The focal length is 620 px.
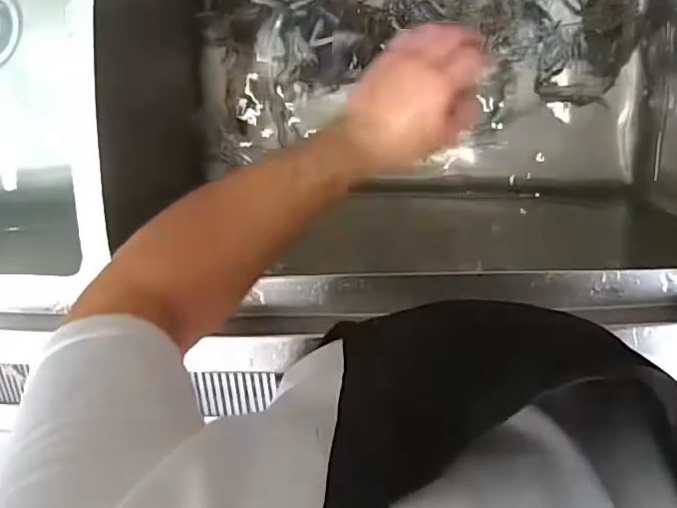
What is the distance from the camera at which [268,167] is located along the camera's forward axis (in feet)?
1.432

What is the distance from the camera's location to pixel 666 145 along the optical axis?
695 millimetres

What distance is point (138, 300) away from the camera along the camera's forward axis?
1.252ft

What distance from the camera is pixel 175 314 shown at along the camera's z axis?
15.95 inches

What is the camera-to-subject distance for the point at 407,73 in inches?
18.58

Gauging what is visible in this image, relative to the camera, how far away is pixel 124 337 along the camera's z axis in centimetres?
32.3

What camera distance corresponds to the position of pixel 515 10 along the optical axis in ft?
2.223

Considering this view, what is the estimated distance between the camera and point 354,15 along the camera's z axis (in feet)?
2.300

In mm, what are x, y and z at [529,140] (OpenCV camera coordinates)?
(249, -150, 769)

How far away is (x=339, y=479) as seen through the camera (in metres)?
0.219
